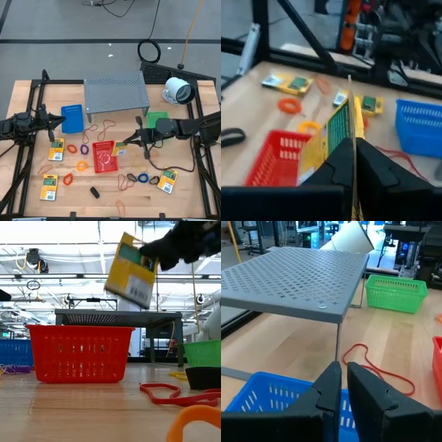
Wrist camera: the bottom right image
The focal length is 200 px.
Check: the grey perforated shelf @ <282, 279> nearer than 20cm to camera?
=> No.
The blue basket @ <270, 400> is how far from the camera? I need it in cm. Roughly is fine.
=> 24
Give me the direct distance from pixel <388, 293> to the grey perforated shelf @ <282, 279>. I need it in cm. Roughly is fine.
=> 30
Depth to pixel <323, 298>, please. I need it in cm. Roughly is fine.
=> 23
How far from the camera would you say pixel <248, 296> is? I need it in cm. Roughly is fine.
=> 23
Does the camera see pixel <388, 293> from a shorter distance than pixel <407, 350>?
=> No.
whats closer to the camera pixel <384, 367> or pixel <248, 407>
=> pixel <248, 407>
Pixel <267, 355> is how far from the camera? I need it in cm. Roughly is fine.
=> 35
